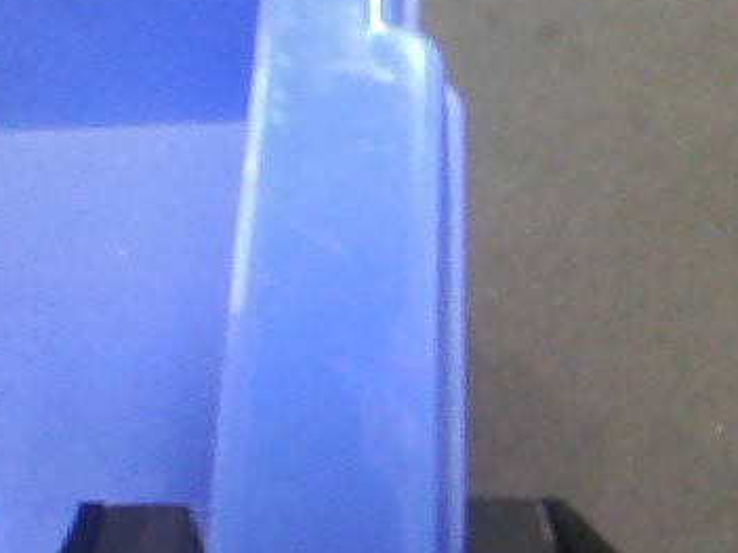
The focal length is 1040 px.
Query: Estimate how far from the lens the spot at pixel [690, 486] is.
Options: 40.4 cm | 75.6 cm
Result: 40.4 cm
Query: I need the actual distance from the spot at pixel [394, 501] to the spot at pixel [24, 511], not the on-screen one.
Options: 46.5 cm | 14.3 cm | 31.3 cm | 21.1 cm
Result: 21.1 cm
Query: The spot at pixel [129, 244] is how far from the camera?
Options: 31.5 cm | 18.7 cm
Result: 31.5 cm
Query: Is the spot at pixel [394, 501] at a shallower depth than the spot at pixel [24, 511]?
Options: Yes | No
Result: Yes
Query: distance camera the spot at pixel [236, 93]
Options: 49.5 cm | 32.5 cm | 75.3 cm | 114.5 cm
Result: 32.5 cm
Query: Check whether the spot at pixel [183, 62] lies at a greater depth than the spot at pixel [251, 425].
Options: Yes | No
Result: Yes
